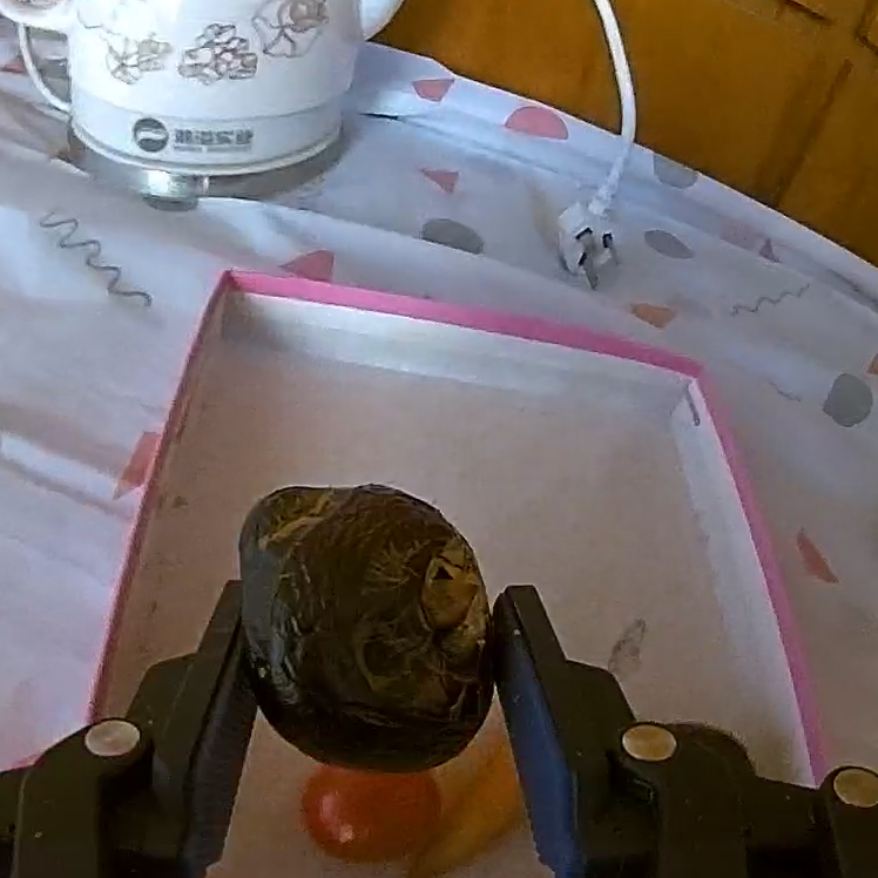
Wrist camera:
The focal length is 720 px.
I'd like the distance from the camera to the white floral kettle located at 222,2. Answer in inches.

~10.1 inches.

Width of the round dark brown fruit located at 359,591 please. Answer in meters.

~0.034 meters.

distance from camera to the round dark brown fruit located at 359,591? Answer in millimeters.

~93 millimeters.

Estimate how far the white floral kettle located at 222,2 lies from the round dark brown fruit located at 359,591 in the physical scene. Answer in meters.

~0.257 meters.

